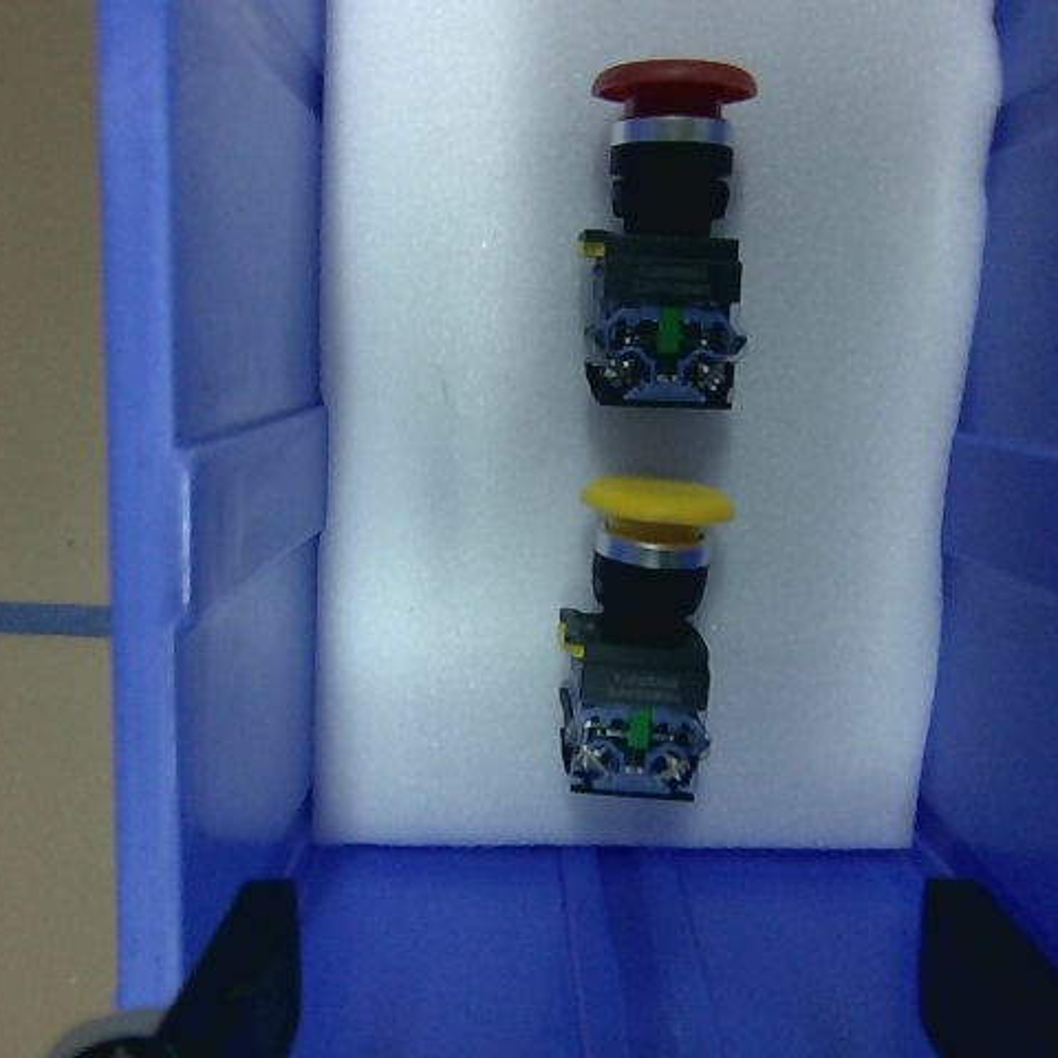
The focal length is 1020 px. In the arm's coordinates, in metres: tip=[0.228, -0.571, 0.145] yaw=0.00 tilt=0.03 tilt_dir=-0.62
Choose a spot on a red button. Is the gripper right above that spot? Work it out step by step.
Red button: pixel (666, 243)
Spot straight below the gripper: (581, 714)
Error right in the picture ≈ 0.021 m
Error up in the picture ≈ 0.113 m
Picture right, in the arm's axes = (cos(yaw), sin(yaw)) = (cos(0.00), sin(0.00)) = (1.000, 0.000)
Picture up, in the arm's axes = (-sin(yaw), cos(yaw)) = (0.000, 1.000)
Move = error right × picture right + error up × picture up = 0.021 × (1.000, 0.000) + 0.113 × (0.000, 1.000) = (0.021, 0.113) m
New position = tip + move = (0.228, -0.571) + (0.021, 0.113) = (0.249, -0.458) m
Length of the move = √(0.021² + 0.113²) = 0.115 m
Lined up (within 0.02 m)? 0.115 ≥ 0.02, so no
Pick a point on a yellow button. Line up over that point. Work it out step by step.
Yellow button: pixel (649, 640)
Spot straight below the gripper: (581, 714)
Error right in the picture ≈ 0.017 m
Error up in the picture ≈ 0.018 m
Picture right, in the arm's axes = (cos(yaw), sin(yaw)) = (cos(0.00), sin(0.00)) = (1.000, 0.000)
Picture up, in the arm's axes = (-sin(yaw), cos(yaw)) = (0.000, 1.000)
Move = error right × picture right + error up × picture up = 0.017 × (1.000, 0.000) + 0.018 × (0.000, 1.000) = (0.017, 0.018) m
New position = tip + move = (0.228, -0.571) + (0.017, 0.018) = (0.245, -0.553) m
Length of the move = √(0.017² + 0.018²) = 0.025 m
Lined up already (within 0.02 m)? 0.025 ≥ 0.02, so no
